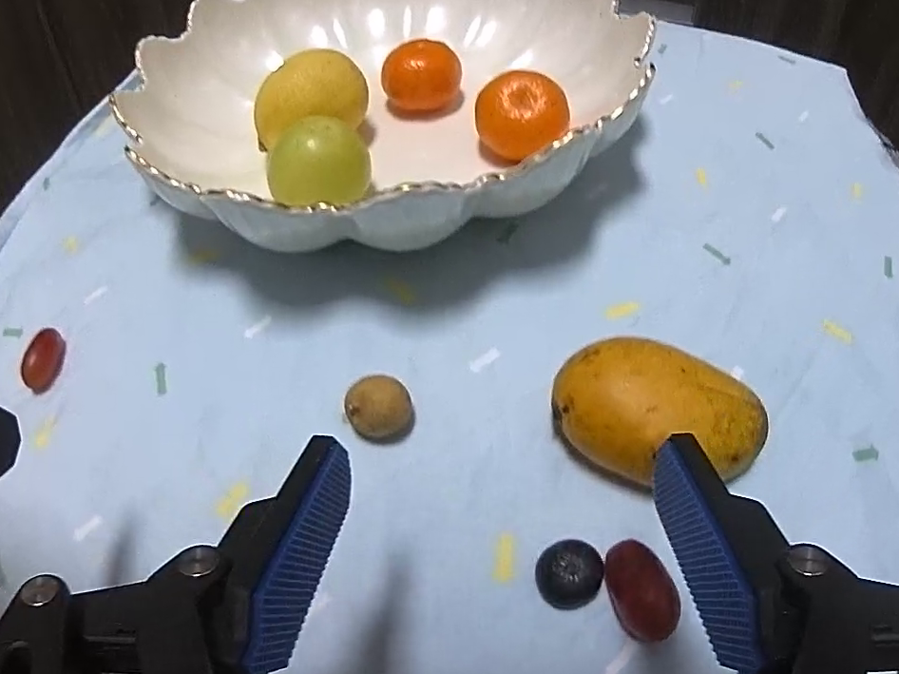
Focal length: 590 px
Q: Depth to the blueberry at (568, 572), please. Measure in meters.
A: roughly 0.159 m
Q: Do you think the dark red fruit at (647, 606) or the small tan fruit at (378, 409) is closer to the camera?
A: the dark red fruit
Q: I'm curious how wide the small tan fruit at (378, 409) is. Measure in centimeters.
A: roughly 2.3 cm
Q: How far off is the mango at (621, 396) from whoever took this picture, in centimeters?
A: roughly 17.7 cm
